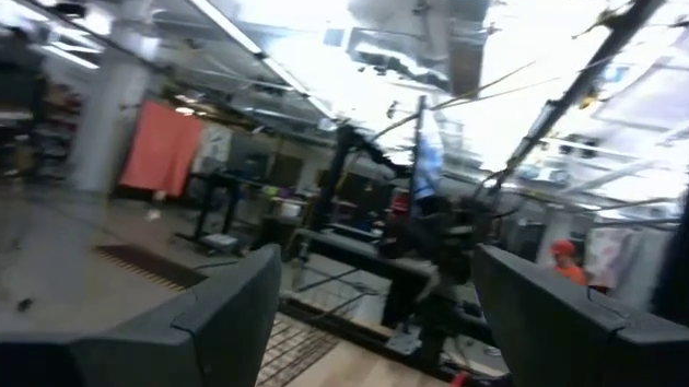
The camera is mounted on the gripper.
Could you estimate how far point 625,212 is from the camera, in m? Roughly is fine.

4.4 m

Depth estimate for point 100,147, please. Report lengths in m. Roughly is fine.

5.4 m

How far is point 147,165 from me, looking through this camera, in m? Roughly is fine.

5.6 m

